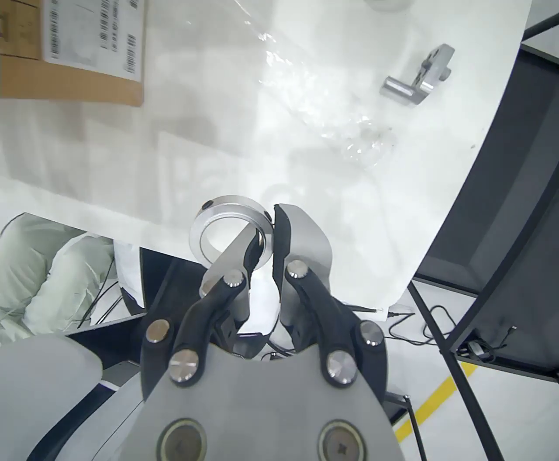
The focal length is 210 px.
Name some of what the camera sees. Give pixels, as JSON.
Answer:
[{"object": "ring", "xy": [227, 204]}]

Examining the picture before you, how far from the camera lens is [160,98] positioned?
217 mm

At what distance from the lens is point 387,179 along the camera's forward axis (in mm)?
201

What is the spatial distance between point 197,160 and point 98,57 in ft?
0.389

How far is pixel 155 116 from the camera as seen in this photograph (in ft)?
0.742

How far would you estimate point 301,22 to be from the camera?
16.7 centimetres

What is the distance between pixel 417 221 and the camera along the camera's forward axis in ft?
0.689

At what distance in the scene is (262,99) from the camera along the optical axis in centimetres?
19.8

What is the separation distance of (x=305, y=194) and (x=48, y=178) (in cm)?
38.3

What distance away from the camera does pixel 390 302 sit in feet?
0.833

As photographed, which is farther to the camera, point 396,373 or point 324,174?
point 396,373

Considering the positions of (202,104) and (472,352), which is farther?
(472,352)

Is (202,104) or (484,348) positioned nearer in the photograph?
(202,104)

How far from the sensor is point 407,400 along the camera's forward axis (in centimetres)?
104.0

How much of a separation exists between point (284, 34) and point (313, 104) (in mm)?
64

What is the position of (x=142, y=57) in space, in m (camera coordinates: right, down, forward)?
(-0.134, -0.170, 0.203)

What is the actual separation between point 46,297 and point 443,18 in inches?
39.06

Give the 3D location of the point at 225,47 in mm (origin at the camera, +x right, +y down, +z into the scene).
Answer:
(-44, -163, 186)
